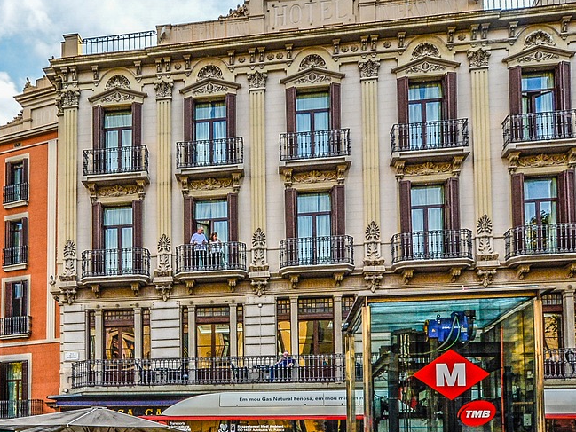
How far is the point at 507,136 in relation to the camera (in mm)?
30028

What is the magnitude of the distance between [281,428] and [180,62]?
16.5m

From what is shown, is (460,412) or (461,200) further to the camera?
(461,200)

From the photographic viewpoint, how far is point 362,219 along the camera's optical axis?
3034 cm

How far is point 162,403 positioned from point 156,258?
493 centimetres

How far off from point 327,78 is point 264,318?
8351 mm

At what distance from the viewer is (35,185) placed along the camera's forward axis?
117 feet

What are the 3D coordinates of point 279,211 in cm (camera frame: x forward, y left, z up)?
(3090, 31, 14)

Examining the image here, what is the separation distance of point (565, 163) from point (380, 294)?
17.8m

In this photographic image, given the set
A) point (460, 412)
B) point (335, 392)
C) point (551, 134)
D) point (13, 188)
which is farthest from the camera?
point (13, 188)

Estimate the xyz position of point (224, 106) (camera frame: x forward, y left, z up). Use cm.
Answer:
(3216, 220, 378)

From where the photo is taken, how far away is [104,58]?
32604 mm

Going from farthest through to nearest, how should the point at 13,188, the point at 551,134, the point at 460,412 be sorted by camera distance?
the point at 13,188 → the point at 551,134 → the point at 460,412

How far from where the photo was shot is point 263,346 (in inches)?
1188

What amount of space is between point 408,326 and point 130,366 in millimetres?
18521

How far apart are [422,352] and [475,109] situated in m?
18.2

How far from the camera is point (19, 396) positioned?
113ft

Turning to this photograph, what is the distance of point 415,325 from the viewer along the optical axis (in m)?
13.8

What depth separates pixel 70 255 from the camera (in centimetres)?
3166

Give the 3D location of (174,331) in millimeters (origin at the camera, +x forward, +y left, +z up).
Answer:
(30664, 3818, -3875)

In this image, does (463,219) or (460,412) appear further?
(463,219)

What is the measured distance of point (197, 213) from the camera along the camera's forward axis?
3155 centimetres
